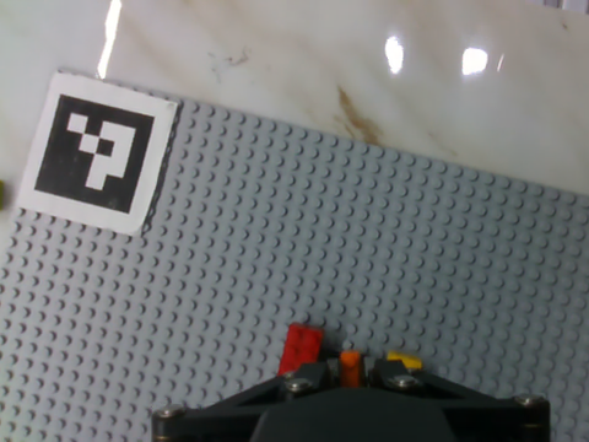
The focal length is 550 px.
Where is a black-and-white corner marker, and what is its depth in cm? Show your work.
Position in the image: (106, 123)
Opposite edges: (78, 221), (115, 86)
Apparent size = sqrt((115 - 78)^2 + (221 - 86)^2) = 140 px
Physical size ≈ 7.0 cm
Distance = focal length * physical size / apparent size = 550 * 7.0 / 140 = 27.5 cm
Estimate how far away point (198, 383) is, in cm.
27.2
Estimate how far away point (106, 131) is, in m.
0.28
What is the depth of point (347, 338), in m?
0.27
